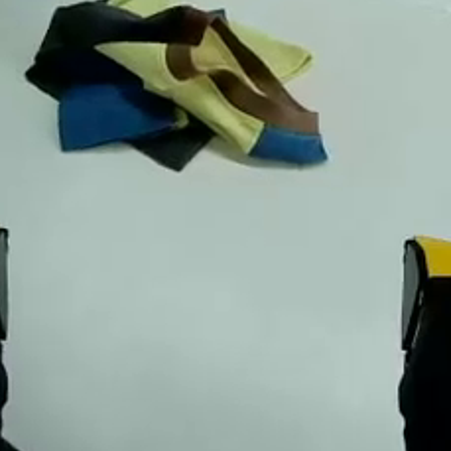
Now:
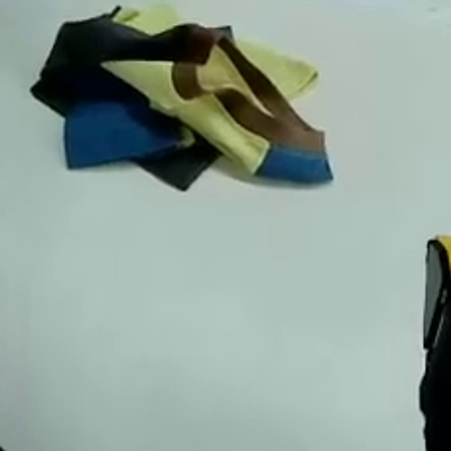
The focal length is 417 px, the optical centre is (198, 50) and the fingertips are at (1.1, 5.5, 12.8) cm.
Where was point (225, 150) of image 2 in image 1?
[219, 131]
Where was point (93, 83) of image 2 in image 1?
[87, 66]
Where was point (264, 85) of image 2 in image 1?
[257, 66]
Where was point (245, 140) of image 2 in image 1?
[239, 121]
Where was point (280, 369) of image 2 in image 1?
[275, 351]
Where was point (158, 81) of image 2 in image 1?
[152, 63]
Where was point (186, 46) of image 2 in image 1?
[179, 27]
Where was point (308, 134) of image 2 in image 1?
[301, 115]
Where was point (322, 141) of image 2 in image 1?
[316, 122]
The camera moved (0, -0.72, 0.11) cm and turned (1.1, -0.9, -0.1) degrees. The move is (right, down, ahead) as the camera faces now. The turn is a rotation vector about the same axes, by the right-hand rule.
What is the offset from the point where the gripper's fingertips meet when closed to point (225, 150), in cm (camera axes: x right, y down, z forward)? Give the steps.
In image 1: (219, 131)
Lens distortion: small
Without the rotation = (219, 131) rotated by (-1.1, 0.9, 0.1) degrees = (226, 139)
Shift in y = 139 - 150 = -11 px
Pixels from centre = 139 - 50 = 89 px
Depth = (focal length × move down - pixels from centre × move ahead) / shift = (417 × (-0.72) - 89 × 0.11) / (-11) = (-300.24 - 9.79) / (-11) = -310.03 / (-11) = 28.2 cm
Right of the camera ≈ 1.9 cm
Down from the camera ≈ 6.9 cm
Offset = (right, down, depth) - fingertips = (1.9, 6.9, 28.2) - (1.1, 5.5, 12.8) = (0.8, 1.4, 15.4) cm
If I closed now, would that point be between the fingertips? no
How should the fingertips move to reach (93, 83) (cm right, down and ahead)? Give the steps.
In image 1: (87, 66)
Lens distortion: small
Without the rotation = (87, 66) rotated by (-1.1, 0.9, 0.1) degrees = (94, 74)
Shift in y = 74 - 83 = -9 px, too small to triangulate
Depth by eye ≈ 33.8 cm
Right of the camera ≈ -8.7 cm
Down from the camera ≈ 2.7 cm
Offset = (right, down, depth) - fingertips = (-8.7, 2.7, 33.8) - (1.1, 5.5, 12.8) = (-9.8, -2.8, 21.0) cm
If I closed now, would that point be between the fingertips? no
